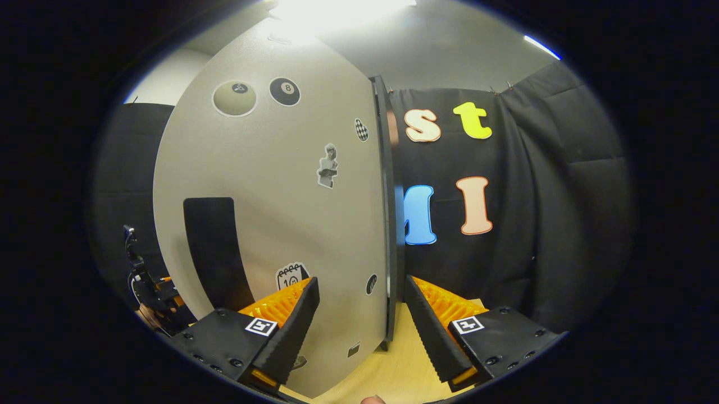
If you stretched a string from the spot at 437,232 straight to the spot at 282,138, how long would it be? Roughly 76.5 cm in a straight line.
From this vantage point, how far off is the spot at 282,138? That's 16.0 cm.
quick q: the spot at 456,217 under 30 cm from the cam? No
